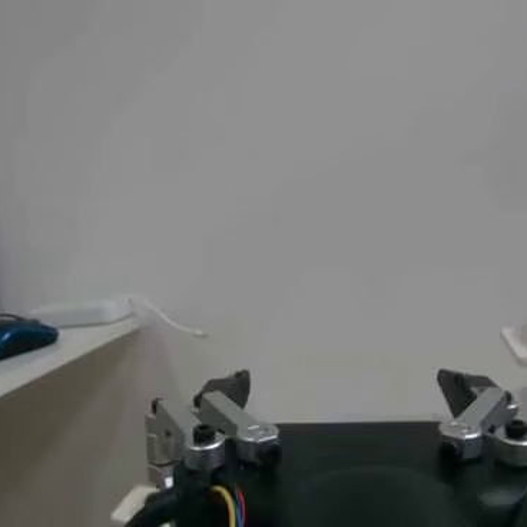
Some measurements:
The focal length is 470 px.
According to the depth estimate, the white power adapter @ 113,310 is 25.1 inches from the camera.
